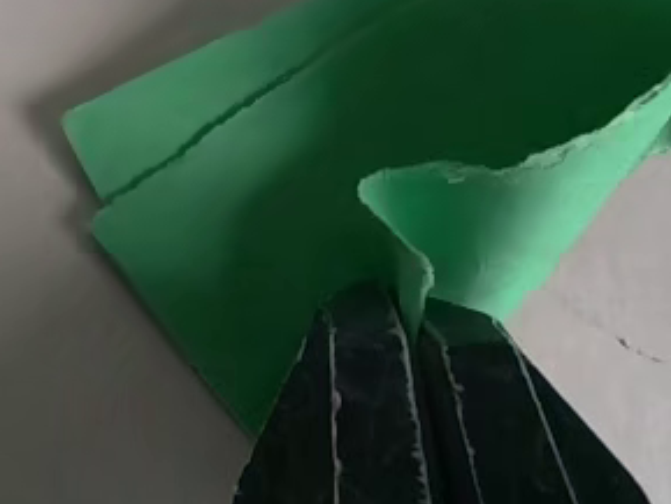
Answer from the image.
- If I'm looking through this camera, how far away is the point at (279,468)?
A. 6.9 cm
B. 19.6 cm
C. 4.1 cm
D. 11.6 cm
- A
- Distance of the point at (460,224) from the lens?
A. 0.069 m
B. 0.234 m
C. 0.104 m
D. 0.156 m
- C
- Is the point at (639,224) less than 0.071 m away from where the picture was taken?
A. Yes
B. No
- B
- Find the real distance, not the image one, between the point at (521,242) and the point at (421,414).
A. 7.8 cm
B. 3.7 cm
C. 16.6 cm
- B
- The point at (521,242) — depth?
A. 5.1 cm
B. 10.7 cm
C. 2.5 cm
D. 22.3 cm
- B
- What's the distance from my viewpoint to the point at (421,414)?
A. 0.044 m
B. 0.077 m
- B
